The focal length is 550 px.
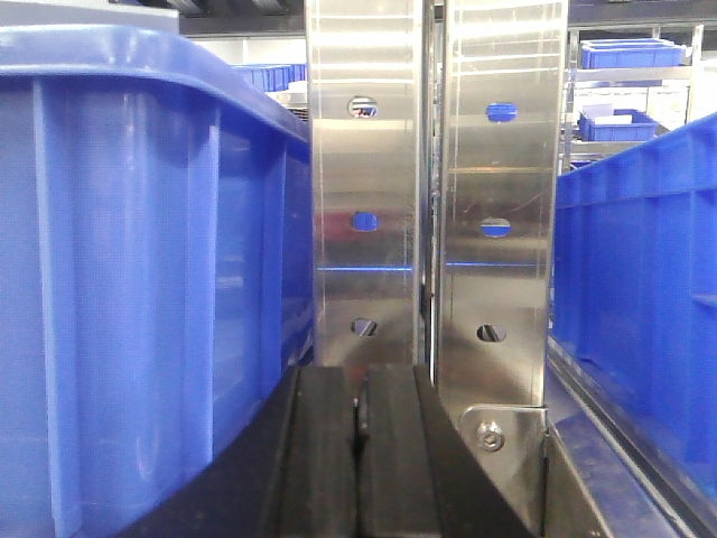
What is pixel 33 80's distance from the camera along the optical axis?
0.533 ft

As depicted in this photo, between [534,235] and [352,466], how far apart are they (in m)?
0.168

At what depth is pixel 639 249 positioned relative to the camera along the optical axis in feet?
1.002

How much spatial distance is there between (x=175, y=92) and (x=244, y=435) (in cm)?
12.4

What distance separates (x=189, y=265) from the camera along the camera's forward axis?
0.200m

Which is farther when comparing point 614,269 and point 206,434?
point 614,269

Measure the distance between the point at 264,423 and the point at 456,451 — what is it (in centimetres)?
3.1

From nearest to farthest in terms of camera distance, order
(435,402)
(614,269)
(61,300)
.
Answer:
(435,402) < (61,300) < (614,269)

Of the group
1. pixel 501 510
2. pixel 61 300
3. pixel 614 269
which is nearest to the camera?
pixel 501 510

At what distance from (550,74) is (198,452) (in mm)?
212

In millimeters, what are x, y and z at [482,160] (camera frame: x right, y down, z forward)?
(56, -34, 221)

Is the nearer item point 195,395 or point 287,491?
point 287,491

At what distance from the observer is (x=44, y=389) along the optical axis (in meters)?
0.185

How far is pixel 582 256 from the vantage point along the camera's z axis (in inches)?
16.94

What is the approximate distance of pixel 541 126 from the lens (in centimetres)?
23.3

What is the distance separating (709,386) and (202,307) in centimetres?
21.5

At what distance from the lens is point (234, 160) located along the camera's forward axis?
9.15 inches

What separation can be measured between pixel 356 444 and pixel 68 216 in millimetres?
121

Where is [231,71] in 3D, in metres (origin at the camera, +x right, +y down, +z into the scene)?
(-0.037, -0.057, 0.184)

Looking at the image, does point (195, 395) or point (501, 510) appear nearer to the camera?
point (501, 510)

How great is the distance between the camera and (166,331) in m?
0.193

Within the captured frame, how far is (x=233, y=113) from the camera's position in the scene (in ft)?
0.696

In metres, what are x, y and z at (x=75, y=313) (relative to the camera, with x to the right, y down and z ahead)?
(-0.083, 0.021, 0.174)
